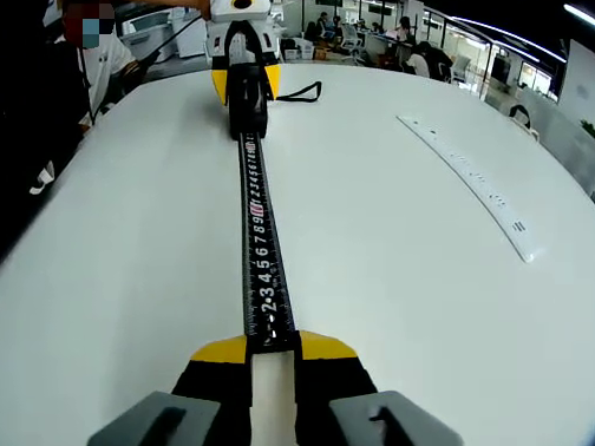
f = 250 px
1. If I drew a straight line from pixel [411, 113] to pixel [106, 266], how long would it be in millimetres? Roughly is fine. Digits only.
482
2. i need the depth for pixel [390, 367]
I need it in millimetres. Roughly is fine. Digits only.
116
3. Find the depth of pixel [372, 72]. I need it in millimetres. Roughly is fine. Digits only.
633
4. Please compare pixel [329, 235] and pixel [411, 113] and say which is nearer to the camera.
pixel [329, 235]
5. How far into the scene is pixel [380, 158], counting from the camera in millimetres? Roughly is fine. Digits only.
261
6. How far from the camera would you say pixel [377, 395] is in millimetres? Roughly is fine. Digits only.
56
